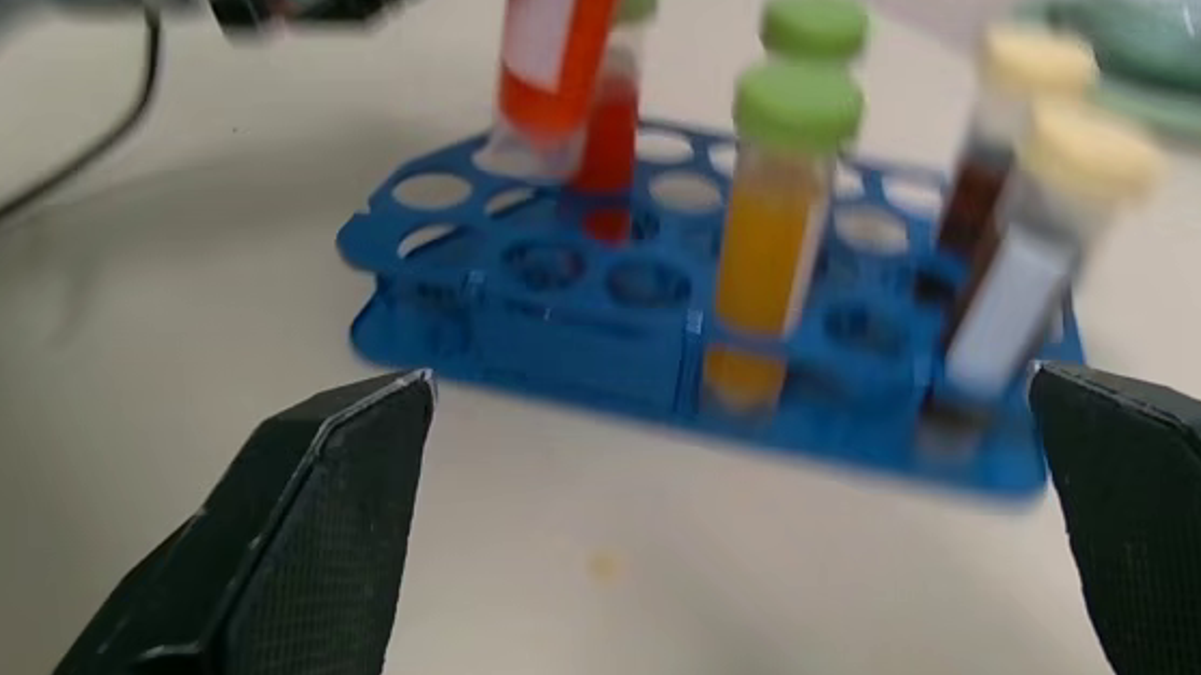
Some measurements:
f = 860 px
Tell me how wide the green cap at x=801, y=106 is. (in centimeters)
around 3.4 centimeters
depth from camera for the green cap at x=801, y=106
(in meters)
around 0.222 meters
